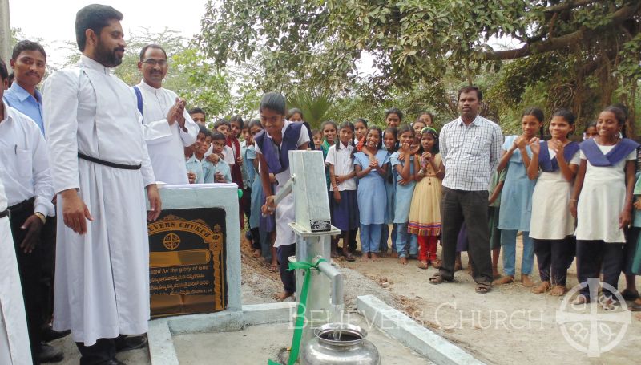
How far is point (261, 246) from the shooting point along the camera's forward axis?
6.91 m

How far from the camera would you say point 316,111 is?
8.61 meters

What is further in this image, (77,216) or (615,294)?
(615,294)

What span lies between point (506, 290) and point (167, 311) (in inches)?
137

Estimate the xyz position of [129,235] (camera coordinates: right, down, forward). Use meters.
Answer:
(-1.09, 0.30, 2.94)

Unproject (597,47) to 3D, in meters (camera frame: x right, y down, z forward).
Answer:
(4.17, -2.03, 7.75)

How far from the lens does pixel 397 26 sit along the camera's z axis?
22.7 feet

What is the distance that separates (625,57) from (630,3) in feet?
2.65

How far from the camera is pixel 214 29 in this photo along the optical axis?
9.60 meters

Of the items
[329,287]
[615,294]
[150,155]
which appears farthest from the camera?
[615,294]

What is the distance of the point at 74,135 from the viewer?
2736mm

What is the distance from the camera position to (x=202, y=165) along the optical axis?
632 cm

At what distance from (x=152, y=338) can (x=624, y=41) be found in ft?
24.3

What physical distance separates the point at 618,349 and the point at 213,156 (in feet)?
15.1

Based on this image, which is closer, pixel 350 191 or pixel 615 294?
pixel 615 294

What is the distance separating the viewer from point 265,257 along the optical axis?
257 inches

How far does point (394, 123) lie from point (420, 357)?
14.1 ft

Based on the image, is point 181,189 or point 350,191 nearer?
point 181,189

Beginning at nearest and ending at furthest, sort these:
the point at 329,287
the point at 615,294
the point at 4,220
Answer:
the point at 4,220, the point at 329,287, the point at 615,294

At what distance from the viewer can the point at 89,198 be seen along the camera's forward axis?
2.85 m

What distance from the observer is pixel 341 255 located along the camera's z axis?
22.8ft

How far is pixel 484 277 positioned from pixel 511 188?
40.7 inches

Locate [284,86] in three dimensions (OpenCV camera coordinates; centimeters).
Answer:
(-66, -174, 929)
